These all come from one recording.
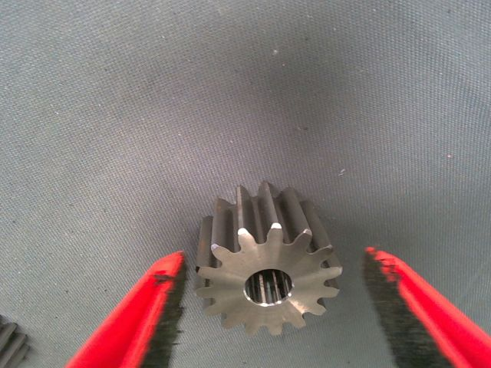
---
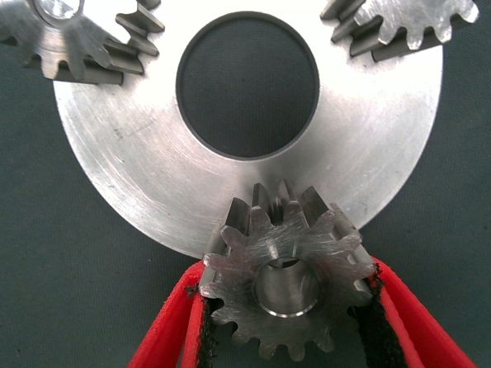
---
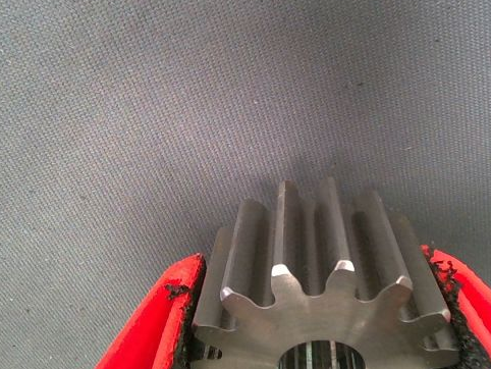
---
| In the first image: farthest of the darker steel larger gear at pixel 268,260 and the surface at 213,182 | the surface at 213,182 |
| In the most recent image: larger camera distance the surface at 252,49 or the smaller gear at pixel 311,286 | the surface at 252,49 |
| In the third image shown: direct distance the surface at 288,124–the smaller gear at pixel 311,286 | 4.7 cm |
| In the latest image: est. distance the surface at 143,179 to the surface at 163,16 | 4.4 cm |
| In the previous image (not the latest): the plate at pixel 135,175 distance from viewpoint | 12.2 cm |
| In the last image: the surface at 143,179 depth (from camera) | 11.0 cm |
